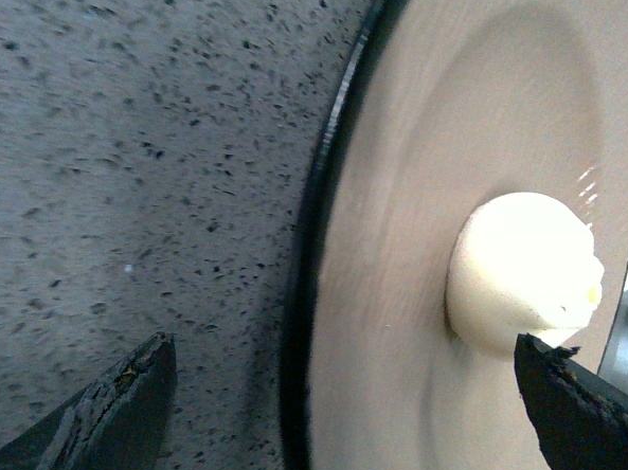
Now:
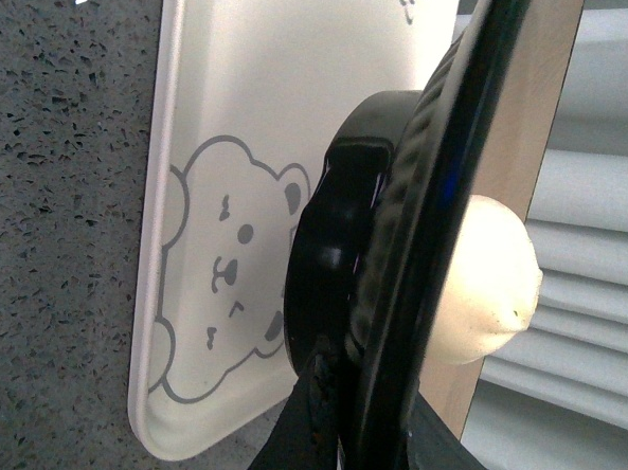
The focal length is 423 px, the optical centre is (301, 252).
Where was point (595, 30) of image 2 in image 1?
out of view
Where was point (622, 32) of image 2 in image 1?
out of view
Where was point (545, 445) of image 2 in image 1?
out of view
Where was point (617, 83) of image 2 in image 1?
out of view
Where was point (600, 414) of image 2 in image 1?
out of view
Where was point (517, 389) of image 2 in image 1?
out of view
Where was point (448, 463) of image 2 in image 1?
on the gripper
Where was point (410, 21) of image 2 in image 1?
out of view
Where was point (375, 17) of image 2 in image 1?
out of view
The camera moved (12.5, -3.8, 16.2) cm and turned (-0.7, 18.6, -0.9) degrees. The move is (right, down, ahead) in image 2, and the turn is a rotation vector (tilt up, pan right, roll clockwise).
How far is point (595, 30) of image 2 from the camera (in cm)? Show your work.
Same point in image 1: out of view, so can't triangulate
Estimated depth ≈ 30.3 cm
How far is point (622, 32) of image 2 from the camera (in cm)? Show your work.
Same point in image 1: out of view, so can't triangulate
Estimated depth ≈ 29.3 cm
